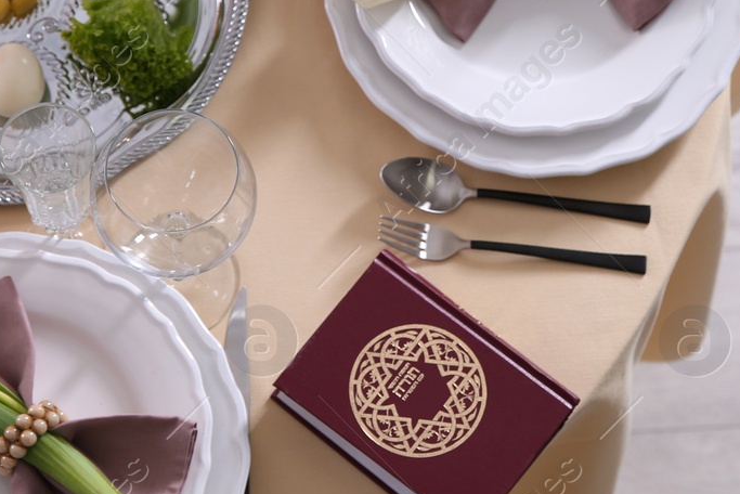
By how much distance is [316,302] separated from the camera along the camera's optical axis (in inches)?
46.5

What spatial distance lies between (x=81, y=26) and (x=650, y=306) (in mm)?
618

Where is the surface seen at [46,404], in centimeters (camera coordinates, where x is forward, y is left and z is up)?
(108, 27, -13)

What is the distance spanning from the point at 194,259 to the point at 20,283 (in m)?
0.16

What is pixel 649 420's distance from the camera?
2.16 metres

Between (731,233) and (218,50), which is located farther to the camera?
(731,233)

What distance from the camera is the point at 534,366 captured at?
1111 mm

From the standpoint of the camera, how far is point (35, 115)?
1.15 metres

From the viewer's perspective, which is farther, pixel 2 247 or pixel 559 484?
pixel 559 484

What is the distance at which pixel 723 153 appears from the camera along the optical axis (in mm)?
1295

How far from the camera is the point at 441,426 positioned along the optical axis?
110 cm

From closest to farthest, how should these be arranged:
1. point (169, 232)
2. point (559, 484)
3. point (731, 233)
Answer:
1. point (169, 232)
2. point (559, 484)
3. point (731, 233)

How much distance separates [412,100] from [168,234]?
272mm

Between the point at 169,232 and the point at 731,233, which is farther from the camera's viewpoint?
the point at 731,233

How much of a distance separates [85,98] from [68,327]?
0.24m

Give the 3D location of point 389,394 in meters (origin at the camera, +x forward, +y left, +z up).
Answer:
(1.11, -0.02, -0.13)

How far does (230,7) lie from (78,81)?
0.55 feet

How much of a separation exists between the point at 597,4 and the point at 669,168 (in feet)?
0.61

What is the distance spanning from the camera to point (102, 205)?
112 cm

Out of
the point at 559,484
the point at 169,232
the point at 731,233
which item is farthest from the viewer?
the point at 731,233

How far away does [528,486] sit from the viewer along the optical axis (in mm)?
1378

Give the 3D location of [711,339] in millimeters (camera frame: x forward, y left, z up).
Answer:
(2163, -613, -167)

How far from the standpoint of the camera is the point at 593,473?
1.39 m
